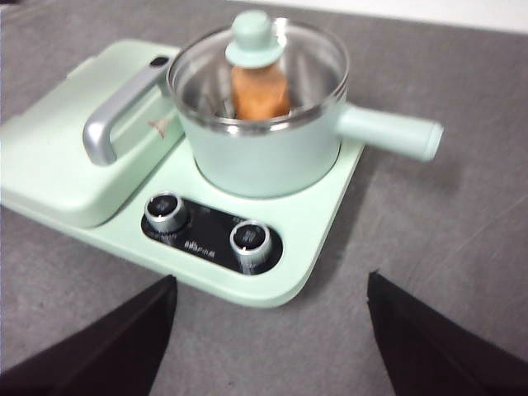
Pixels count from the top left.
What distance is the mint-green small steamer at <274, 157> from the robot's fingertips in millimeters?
193mm
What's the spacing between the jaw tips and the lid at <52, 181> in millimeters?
298mm
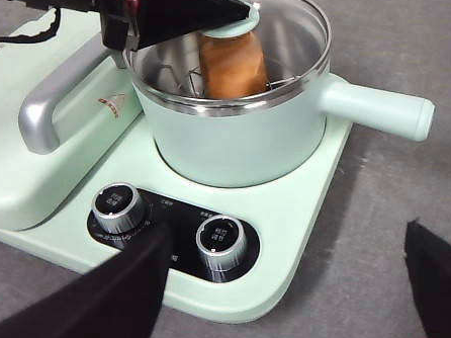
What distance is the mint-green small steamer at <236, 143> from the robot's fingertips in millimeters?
206mm
